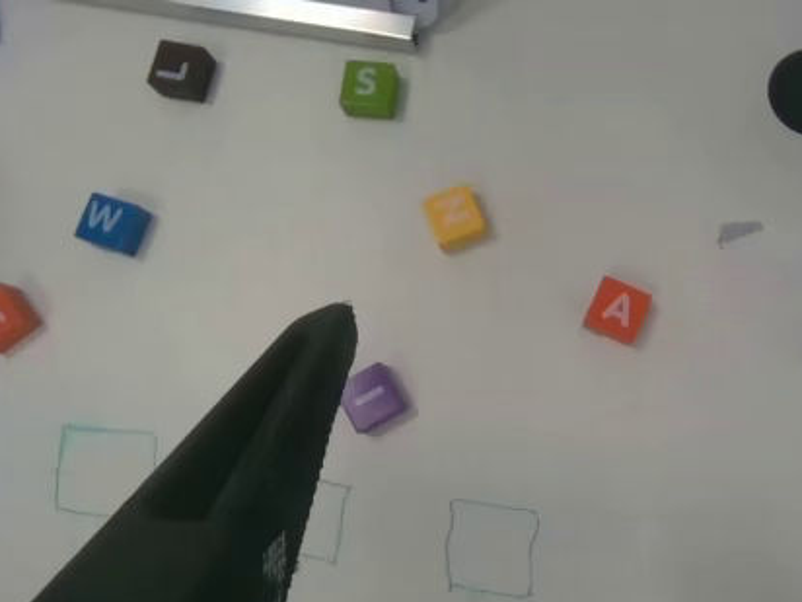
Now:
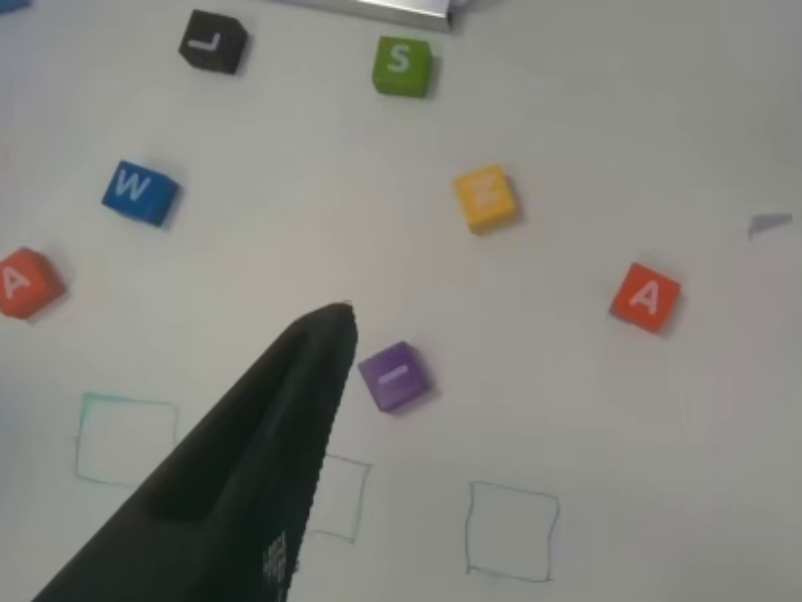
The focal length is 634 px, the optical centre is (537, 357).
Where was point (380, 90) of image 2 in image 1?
[348, 113]
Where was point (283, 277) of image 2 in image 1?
[257, 302]
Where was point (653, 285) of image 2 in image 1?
[624, 297]
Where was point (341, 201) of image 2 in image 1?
[313, 225]
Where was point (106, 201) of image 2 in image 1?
[78, 233]
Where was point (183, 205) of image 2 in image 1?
[157, 234]
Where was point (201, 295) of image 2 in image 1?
[176, 323]
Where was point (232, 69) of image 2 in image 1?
[201, 97]
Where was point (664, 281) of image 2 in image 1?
[636, 293]
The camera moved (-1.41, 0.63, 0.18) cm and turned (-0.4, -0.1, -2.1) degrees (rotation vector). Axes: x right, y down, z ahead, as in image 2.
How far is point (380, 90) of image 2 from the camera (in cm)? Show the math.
Match in image 1: (348, 113)
Lens distortion: small
With the camera's turn undone = (348, 113) rotated by (0.4, 0.1, 2.1) degrees = (358, 101)
Shift in x = 358 - 380 = -22 px
Pixels from centre = 358 - 537 = -179 px
Depth = (focal length × move right - pixels from centre × move ahead) / shift = (634 × (-1.41) - (-179) × 0.18) / (-22) = (-893.94 - (-32.22)) / (-22) = -861.72 / (-22) = 39.2 cm
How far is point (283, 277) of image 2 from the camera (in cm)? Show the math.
Match in image 1: (257, 302)
Lens distortion: small
With the camera's turn undone = (257, 302) rotated by (0.4, 0.1, 2.1) degrees = (260, 287)
Shift in x = 260 - 283 = -23 px
Pixels from centre = 260 - 537 = -277 px
Depth = (focal length × move right - pixels from centre × move ahead) / shift = (634 × (-1.41) - (-277) × 0.18) / (-23) = (-893.94 - (-49.86)) / (-23) = -844.08 / (-23) = 36.7 cm
